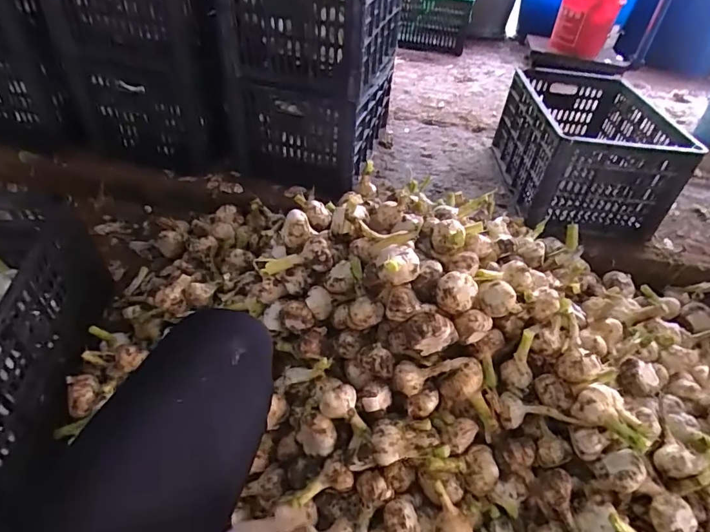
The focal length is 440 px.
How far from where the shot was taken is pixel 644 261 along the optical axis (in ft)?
3.20

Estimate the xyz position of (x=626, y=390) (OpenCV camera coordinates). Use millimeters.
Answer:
(372, 171, 593)

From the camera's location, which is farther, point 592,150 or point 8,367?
point 592,150

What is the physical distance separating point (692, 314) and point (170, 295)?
1045mm

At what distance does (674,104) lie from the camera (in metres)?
1.97

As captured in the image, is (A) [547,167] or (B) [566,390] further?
(A) [547,167]

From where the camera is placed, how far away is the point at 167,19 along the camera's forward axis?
81.7 cm

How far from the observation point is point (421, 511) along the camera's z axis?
556 mm

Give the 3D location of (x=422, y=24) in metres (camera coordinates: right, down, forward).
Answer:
(0.338, -1.211, 2.169)

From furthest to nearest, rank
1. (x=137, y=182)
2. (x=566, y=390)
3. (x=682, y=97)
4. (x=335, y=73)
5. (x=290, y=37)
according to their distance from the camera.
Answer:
(x=682, y=97) → (x=137, y=182) → (x=335, y=73) → (x=290, y=37) → (x=566, y=390)

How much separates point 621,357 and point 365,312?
36.8 cm

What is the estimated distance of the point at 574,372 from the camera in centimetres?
55.0

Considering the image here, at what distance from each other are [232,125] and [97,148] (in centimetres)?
36.7

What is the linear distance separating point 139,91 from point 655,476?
1124 millimetres

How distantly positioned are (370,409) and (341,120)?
0.64 meters

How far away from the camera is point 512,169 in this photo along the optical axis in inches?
46.08

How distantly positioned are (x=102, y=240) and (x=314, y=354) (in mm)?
675

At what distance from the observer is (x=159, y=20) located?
83.2 centimetres

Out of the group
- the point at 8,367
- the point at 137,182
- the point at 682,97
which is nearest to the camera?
the point at 8,367

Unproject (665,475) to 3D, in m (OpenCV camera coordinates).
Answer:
(0.367, 0.248, 0.511)

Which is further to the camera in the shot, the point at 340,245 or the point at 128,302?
the point at 128,302

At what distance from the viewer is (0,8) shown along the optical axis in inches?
34.40

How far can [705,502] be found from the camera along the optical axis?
507 millimetres
